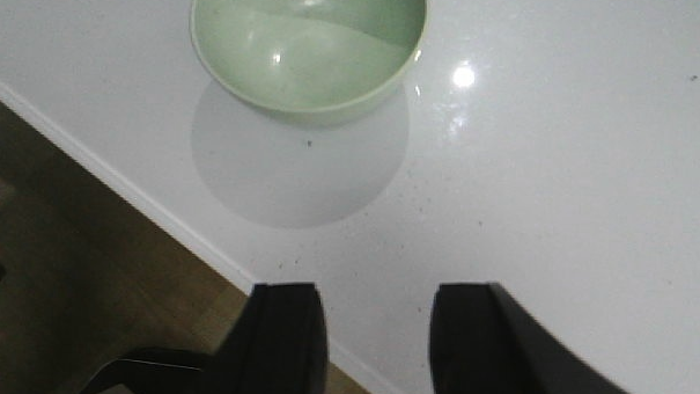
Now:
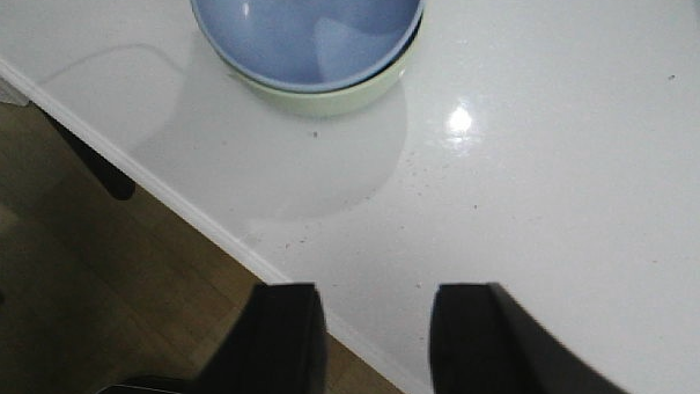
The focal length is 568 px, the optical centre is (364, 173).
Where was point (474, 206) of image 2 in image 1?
[479, 224]
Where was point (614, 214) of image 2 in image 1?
[628, 233]
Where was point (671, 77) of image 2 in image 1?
[693, 77]
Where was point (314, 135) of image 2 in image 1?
[307, 144]
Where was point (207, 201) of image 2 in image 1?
[195, 218]
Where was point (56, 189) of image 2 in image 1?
[52, 160]
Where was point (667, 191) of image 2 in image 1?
[684, 207]
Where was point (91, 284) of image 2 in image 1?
[92, 257]
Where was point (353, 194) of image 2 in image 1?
[349, 210]
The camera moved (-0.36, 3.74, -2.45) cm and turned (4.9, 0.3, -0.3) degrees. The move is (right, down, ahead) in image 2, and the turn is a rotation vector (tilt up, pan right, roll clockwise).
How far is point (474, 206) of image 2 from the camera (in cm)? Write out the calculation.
Match in image 1: (479, 224)
Lens distortion: small
Corrected for the turn = (479, 224) rotated by (-4.9, -0.3, 0.3) degrees = (477, 274)
Parallax in y = 274 − 206 = 68 px
Pixels from centre = 274 − 173 = 101 px
Depth = (focal length × move down − pixels from centre × move ahead) ÷ parallax = (568 × 3.74 − 101 × (-2.45)) ÷ 68 = (2124.32 − (-247.45)) ÷ 68 = 2371.77 ÷ 68 = 34.9 cm
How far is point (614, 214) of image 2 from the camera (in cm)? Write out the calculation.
Match in image 1: (628, 233)
Lens distortion: small
Corrected for the turn = (628, 233) rotated by (-4.9, -0.3, 0.3) degrees = (627, 284)
Parallax in y = 284 − 214 = 70 px
Pixels from centre = 284 − 173 = 111 px
Depth = (focal length × move down − pixels from centre × move ahead) ÷ parallax = (568 × 3.74 − 111 × (-2.45)) ÷ 70 = (2124.32 − (-271.95)) ÷ 70 = 2396.27 ÷ 70 = 34.2 cm
